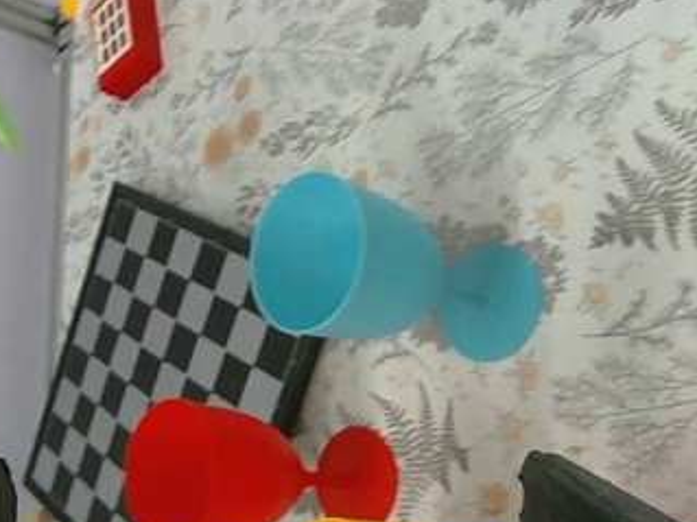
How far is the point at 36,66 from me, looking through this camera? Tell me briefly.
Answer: Estimated at 110.5 cm.
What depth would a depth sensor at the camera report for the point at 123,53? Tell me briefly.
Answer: Somewhere near 89.6 cm.
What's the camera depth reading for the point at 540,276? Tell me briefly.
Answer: 58.5 cm, roughly.
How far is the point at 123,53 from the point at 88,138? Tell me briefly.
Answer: My estimate is 12.1 cm.
